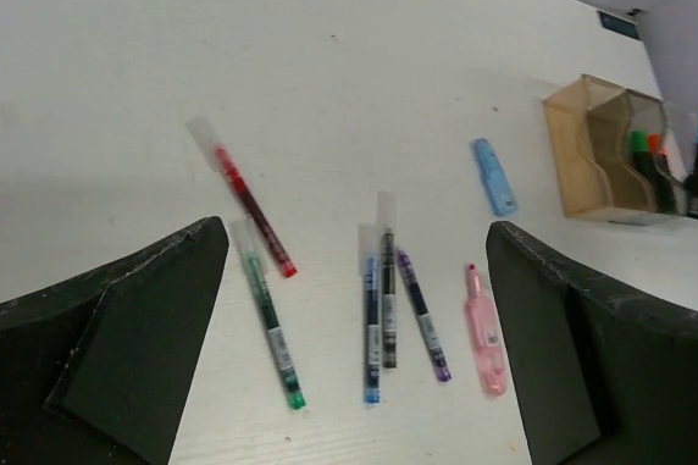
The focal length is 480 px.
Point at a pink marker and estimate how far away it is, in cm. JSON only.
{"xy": [480, 309], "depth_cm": 43.9}
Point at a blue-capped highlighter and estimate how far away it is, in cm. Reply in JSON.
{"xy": [493, 177], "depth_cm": 49.8}
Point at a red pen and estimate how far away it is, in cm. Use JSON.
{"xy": [200, 128], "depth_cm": 37.0}
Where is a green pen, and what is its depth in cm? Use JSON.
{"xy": [243, 233], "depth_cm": 36.0}
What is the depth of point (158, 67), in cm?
36.9
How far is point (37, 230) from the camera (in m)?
0.30
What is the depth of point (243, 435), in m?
0.32
